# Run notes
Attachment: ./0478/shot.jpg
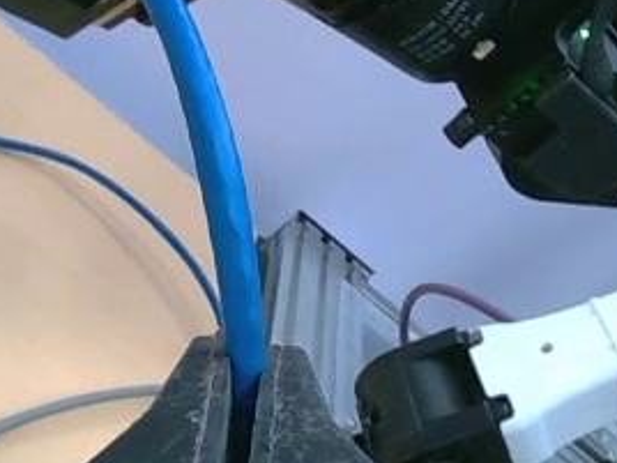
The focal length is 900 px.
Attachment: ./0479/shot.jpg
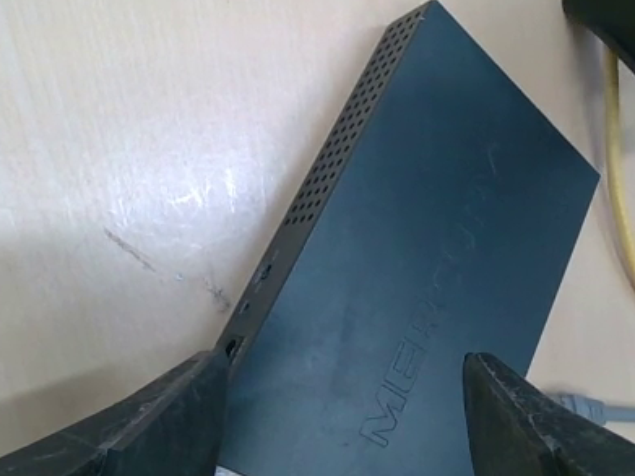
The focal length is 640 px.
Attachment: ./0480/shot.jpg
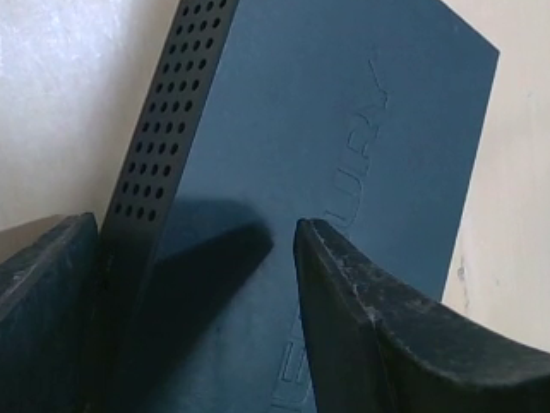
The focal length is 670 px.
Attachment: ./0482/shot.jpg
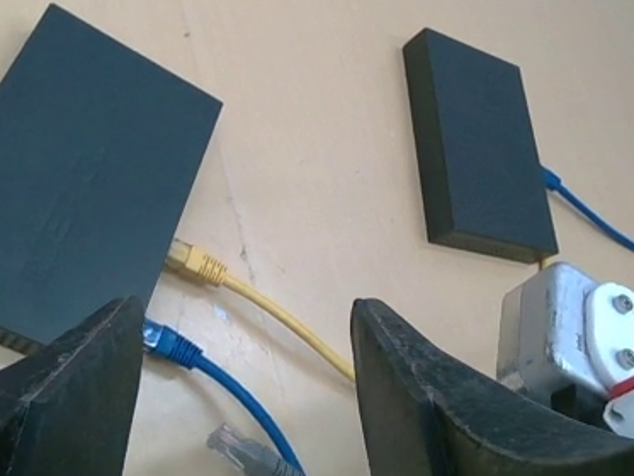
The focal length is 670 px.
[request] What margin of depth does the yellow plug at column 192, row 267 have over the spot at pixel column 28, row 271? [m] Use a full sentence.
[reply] Relative to the spot at pixel column 28, row 271, the yellow plug at column 192, row 267 is further back by 0.053 meters.
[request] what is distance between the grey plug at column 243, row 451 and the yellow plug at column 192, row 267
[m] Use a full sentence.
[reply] The distance separating the grey plug at column 243, row 451 and the yellow plug at column 192, row 267 is roughly 0.090 meters.
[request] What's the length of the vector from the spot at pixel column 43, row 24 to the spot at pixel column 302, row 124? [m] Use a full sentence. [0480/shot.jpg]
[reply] Measured in 3D, the distance from the spot at pixel column 43, row 24 to the spot at pixel column 302, row 124 is 0.062 meters.
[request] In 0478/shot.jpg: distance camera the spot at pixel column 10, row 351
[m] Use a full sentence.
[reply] The z-distance from the camera to the spot at pixel column 10, row 351 is 0.455 meters.
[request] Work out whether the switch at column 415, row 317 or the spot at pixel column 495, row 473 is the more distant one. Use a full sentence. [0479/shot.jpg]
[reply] Ranking the switch at column 415, row 317 and the spot at pixel column 495, row 473 by depth, the farther comes out as the switch at column 415, row 317.
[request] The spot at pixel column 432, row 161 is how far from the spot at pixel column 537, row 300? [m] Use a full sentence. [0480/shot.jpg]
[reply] In the real scene, the spot at pixel column 537, row 300 and the spot at pixel column 432, row 161 are separated by 0.127 meters, point to point.
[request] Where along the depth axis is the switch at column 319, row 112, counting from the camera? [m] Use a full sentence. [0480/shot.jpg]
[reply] The switch at column 319, row 112 appears at a camera distance of 0.159 meters.
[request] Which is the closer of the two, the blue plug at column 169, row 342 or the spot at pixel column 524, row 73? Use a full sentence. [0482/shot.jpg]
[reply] Depth-wise, of the blue plug at column 169, row 342 and the spot at pixel column 524, row 73, the nearer is the blue plug at column 169, row 342.
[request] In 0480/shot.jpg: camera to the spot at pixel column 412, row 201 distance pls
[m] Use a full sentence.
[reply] The camera is separated from the spot at pixel column 412, row 201 by 0.187 meters.
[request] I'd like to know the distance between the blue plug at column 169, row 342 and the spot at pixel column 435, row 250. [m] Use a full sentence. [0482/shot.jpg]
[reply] The actual distance between the blue plug at column 169, row 342 and the spot at pixel column 435, row 250 is close to 0.206 meters.
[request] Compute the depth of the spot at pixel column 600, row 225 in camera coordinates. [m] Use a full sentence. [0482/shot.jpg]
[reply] The spot at pixel column 600, row 225 appears at a camera distance of 0.553 meters.
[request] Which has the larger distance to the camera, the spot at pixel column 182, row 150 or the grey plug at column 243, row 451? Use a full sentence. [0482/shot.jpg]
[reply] In terms of distance to the camera, between the spot at pixel column 182, row 150 and the grey plug at column 243, row 451 the larger belongs to the spot at pixel column 182, row 150.
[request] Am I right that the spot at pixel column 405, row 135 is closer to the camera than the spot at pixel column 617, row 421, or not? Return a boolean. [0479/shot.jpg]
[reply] True
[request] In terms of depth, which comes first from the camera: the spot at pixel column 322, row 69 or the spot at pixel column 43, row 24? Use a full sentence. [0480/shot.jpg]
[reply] From the camera's viewpoint, the closer of the spot at pixel column 322, row 69 and the spot at pixel column 43, row 24 is the spot at pixel column 43, row 24.
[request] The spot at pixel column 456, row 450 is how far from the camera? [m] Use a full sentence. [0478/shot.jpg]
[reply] Seen from the camera, the spot at pixel column 456, row 450 lies at a depth of 0.441 meters.
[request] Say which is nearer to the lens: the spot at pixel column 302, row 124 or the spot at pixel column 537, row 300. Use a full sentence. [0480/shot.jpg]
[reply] Looking at the spot at pixel column 302, row 124 and the spot at pixel column 537, row 300, what sits nearer the lens is the spot at pixel column 302, row 124.
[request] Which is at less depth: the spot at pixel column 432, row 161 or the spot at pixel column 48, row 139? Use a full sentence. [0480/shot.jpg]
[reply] Weighing the spot at pixel column 432, row 161 against the spot at pixel column 48, row 139 for camera distance, the nearer is the spot at pixel column 48, row 139.
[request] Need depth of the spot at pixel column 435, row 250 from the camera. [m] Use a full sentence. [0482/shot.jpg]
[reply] Relative to the camera, the spot at pixel column 435, row 250 sits at a depth of 0.438 meters.
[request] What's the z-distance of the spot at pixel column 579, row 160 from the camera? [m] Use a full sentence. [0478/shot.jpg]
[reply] The spot at pixel column 579, row 160 lies at roughly 0.306 meters from the camera.
